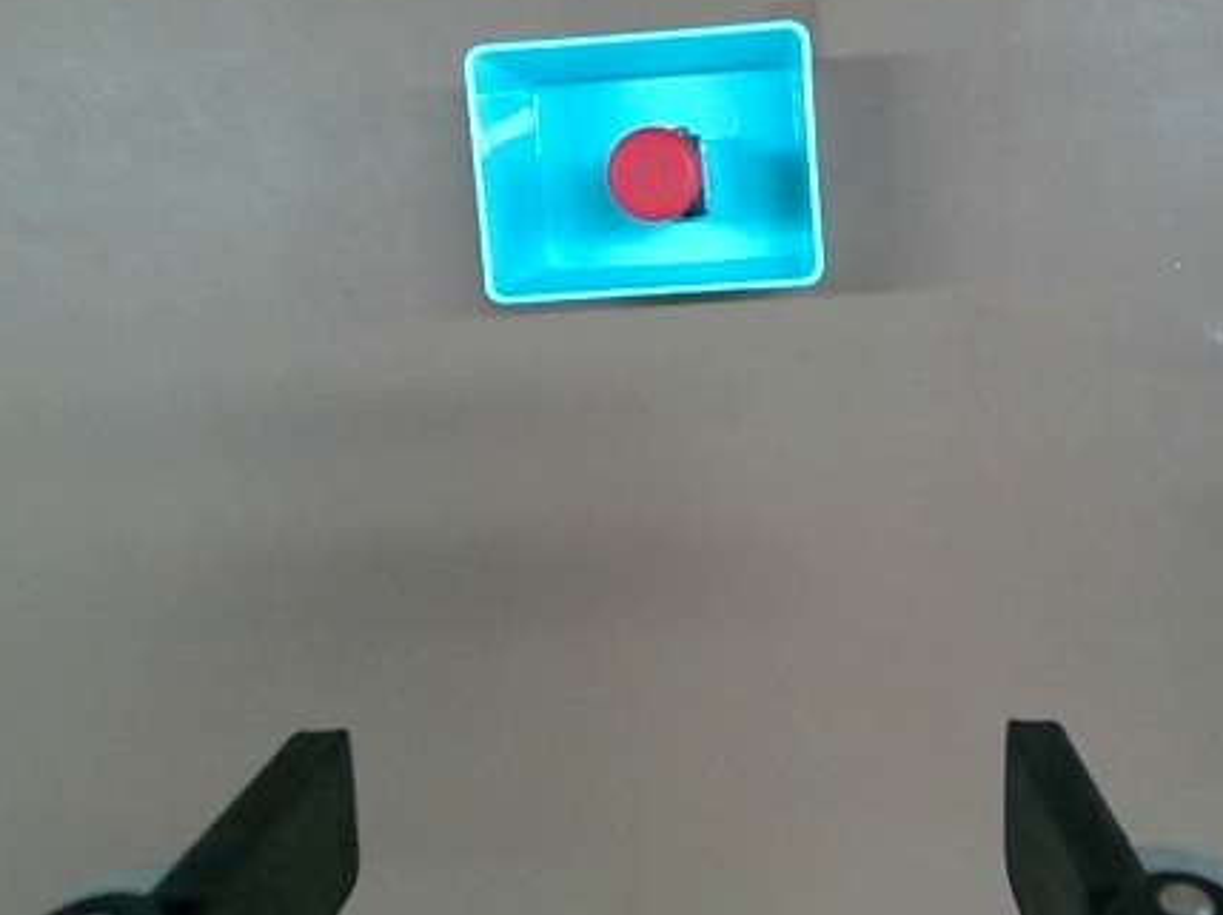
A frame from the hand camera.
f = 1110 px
Width-wise, the red button comes in at 0.037 m.
The z-distance from the camera to the red button is 0.450 m.
